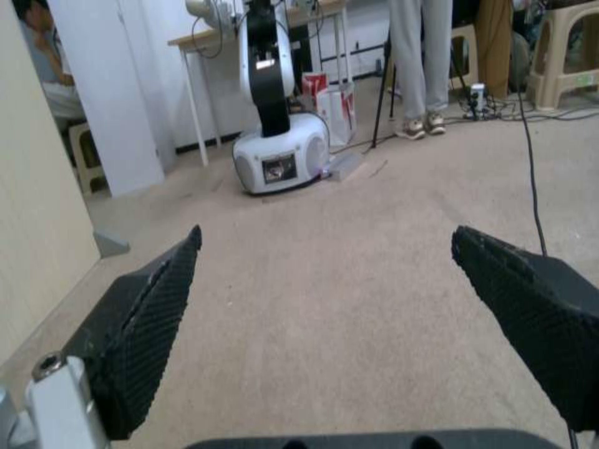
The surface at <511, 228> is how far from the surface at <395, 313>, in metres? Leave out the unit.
0.505
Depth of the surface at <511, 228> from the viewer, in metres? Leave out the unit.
0.972
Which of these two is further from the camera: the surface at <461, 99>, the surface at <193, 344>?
surface at <461, 99>
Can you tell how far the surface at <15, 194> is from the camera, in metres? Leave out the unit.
1.002
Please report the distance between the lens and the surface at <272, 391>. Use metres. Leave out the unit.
0.674
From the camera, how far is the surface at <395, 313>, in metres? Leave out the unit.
0.774
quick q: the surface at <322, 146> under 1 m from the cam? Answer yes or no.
No.
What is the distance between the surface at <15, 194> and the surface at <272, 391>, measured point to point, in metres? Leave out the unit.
1.005
